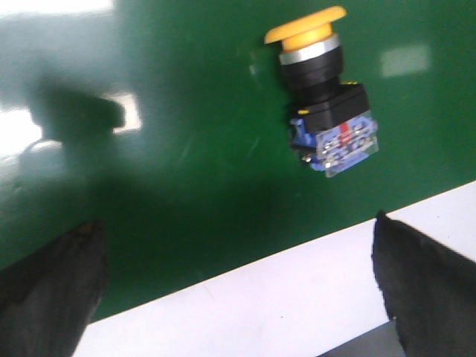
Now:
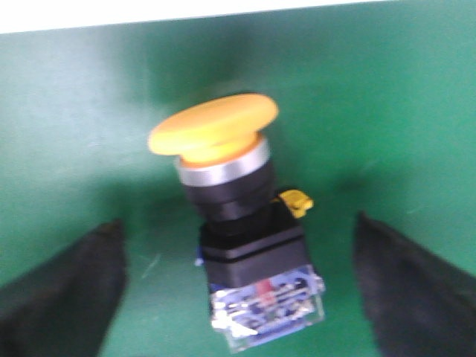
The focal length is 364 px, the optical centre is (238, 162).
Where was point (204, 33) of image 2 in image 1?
out of view
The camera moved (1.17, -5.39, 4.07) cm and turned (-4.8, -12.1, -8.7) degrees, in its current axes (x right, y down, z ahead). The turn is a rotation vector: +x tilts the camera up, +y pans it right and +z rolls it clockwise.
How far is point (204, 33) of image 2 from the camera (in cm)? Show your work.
Same point in image 1: out of view, so can't triangulate
Estimated depth ≈ 12.1 cm
